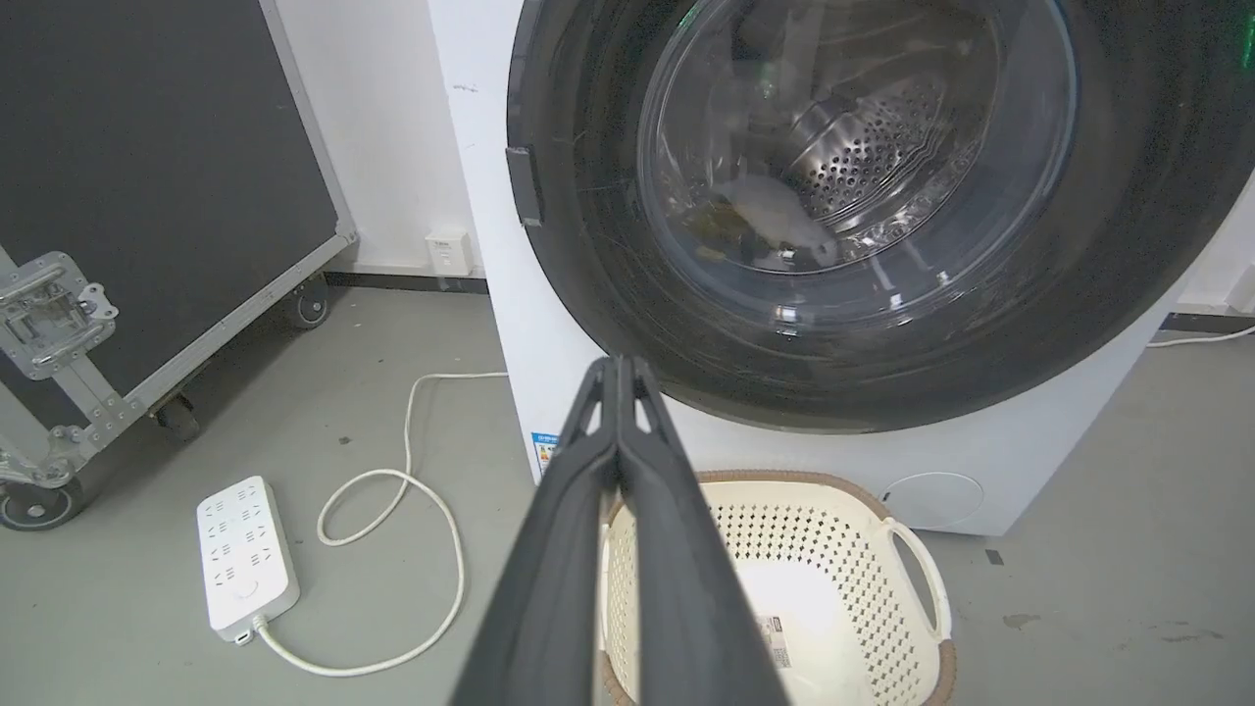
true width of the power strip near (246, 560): 0.11 metres
